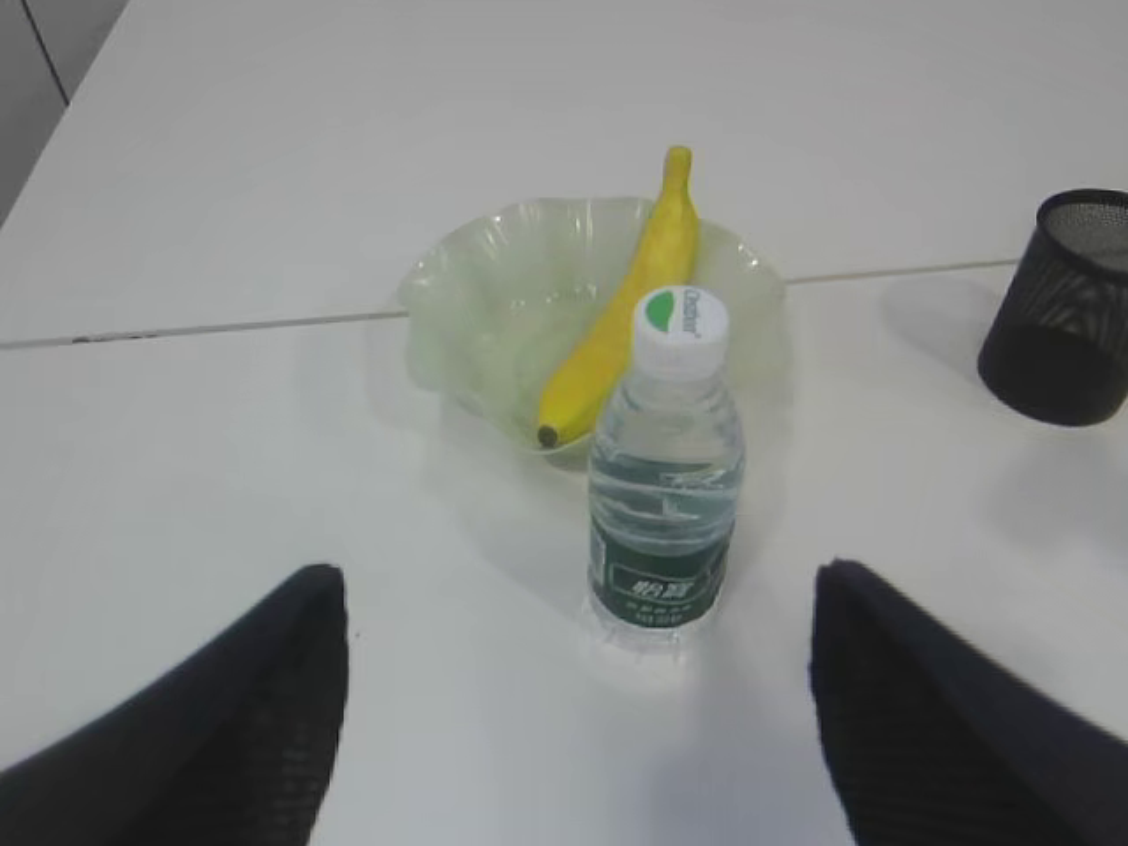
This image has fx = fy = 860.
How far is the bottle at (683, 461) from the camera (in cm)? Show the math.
Real span ≈ 5.6 cm
Endpoints: (593, 446), (742, 472)
Span in the image = √((742 - 593)² + (472 - 446)²) = 151 px
Distance from the camera = focal length × real span / span in the image = 860 × 5.6 / 151 = 31.9 cm
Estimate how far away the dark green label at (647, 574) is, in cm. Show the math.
Real span ≈ 5.5 cm
Endpoints: (589, 570), (721, 580)
Span in the image = √((721 - 589)² + (580 - 570)²) = 132 px
Distance from the camera = focal length × real span / span in the image = 860 × 5.5 / 132 = 35.8 cm
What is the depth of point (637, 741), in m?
0.360
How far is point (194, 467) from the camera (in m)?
0.469
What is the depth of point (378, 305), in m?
0.566
